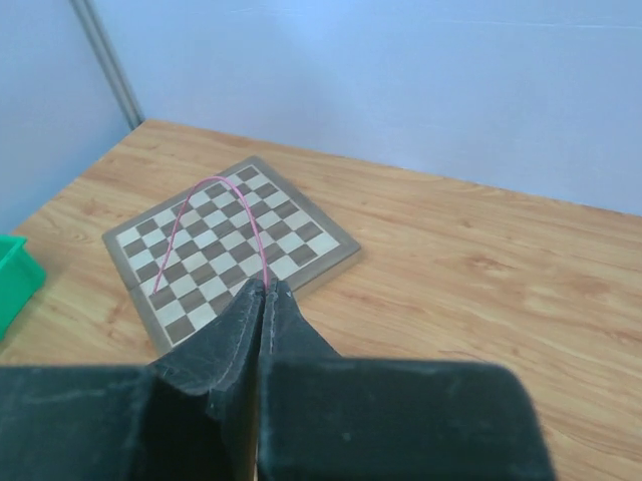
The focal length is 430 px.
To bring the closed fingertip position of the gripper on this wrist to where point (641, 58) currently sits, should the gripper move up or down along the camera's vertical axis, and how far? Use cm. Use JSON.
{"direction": "up", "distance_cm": 20.7}

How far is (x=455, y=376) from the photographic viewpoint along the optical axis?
3.4 cm

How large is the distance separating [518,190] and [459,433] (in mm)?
684

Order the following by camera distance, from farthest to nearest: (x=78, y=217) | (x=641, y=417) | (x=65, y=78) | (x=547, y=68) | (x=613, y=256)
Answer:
(x=65, y=78), (x=78, y=217), (x=613, y=256), (x=547, y=68), (x=641, y=417)

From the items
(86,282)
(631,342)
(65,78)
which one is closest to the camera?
(631,342)

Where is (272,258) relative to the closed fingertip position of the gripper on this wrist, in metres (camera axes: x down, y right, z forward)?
(0.006, -0.046, 0.431)

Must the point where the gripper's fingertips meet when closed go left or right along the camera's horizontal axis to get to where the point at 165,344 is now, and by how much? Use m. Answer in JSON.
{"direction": "left", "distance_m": 0.167}

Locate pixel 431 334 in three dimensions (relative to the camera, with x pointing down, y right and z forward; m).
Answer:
(0.108, 0.126, 0.509)

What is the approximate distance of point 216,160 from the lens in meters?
0.785

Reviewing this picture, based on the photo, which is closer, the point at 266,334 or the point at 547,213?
the point at 266,334

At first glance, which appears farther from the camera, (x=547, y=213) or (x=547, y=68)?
(x=547, y=213)

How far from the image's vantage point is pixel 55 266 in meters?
0.642

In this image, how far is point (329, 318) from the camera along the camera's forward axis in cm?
53.6

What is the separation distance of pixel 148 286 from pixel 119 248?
0.103 m

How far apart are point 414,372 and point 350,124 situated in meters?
0.695

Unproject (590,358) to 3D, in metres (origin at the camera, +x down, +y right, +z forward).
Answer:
(0.123, 0.279, 0.475)

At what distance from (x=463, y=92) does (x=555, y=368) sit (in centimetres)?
35.1

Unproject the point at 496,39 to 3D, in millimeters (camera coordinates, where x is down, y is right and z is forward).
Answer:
(-236, 204, 523)

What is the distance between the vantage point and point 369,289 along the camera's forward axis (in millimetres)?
561

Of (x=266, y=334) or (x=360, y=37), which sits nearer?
(x=266, y=334)

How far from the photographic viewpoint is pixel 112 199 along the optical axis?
0.740 m

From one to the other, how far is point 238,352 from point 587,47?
55.8 centimetres

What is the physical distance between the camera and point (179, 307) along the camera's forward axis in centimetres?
53.6

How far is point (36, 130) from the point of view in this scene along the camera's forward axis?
741 mm

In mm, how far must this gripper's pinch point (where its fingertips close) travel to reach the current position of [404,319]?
404

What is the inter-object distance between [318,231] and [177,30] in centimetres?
44.4

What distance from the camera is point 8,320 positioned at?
568 mm
